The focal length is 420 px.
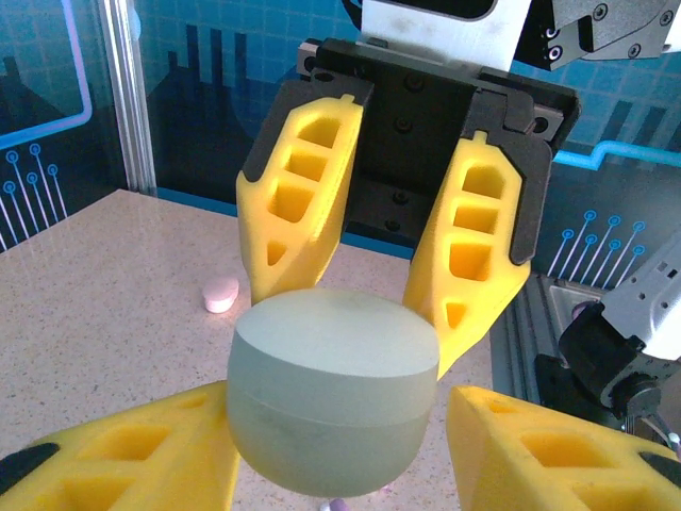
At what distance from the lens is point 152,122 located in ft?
2.527

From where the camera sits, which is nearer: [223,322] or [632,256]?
[223,322]

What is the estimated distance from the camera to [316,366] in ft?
0.211

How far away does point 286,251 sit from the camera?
0.102m

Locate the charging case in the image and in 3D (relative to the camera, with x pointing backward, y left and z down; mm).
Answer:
[335, 363], at (-66, 1, 17)

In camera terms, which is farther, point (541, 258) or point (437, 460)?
point (541, 258)

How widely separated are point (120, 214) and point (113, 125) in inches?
6.56

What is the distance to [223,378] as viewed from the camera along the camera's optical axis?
46.1 cm

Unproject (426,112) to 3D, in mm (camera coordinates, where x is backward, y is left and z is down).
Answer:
(-135, -28, -47)

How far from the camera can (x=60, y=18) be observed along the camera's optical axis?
595 millimetres

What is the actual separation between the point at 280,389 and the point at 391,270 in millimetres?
617

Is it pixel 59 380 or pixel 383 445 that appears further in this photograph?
pixel 59 380

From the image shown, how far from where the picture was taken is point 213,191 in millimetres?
816

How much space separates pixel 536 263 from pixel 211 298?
534 mm

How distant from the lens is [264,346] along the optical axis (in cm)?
6.9

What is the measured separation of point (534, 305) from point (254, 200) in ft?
2.073

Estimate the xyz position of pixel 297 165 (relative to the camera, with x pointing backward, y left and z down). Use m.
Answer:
(-0.116, 0.012, -0.025)

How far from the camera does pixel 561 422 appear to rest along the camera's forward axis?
0.070 m
